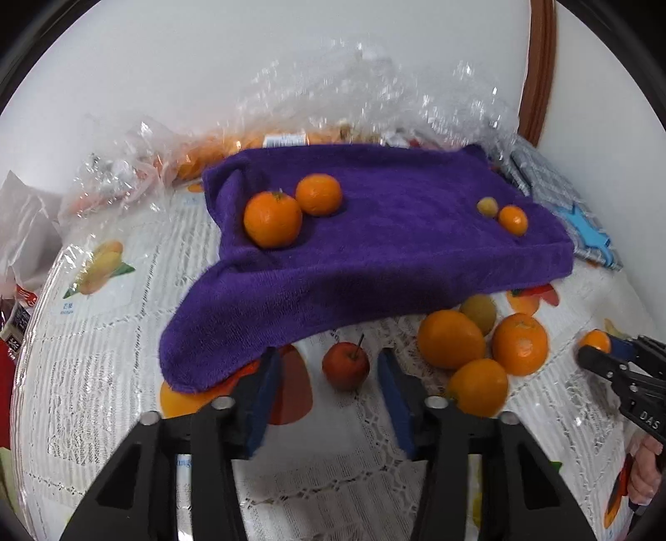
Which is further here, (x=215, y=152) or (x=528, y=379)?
(x=215, y=152)

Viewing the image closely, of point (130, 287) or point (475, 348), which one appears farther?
point (130, 287)

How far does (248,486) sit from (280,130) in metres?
0.376

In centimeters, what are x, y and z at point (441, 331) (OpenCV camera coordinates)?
(5.7, 2.2, 12.0)

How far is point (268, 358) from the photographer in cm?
10.6

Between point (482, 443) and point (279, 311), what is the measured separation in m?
0.106

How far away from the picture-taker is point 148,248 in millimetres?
185

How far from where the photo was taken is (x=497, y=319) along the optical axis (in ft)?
0.517

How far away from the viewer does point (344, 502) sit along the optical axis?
0.085 meters

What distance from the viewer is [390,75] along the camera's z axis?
300 mm

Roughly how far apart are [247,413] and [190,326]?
59 millimetres

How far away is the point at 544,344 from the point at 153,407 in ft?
0.753

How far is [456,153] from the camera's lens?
30.3cm

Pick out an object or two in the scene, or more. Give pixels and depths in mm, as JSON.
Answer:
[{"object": "greenish fruit", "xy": [479, 314], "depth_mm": 134}, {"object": "yellow-green fruit", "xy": [487, 206], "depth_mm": 234}, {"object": "small red apple", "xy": [346, 364], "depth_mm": 111}]

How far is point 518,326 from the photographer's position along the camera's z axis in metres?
0.120

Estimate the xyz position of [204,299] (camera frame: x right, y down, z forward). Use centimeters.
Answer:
(-5.9, 0.5, 11.1)

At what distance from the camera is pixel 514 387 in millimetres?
123

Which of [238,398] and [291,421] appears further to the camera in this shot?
[291,421]
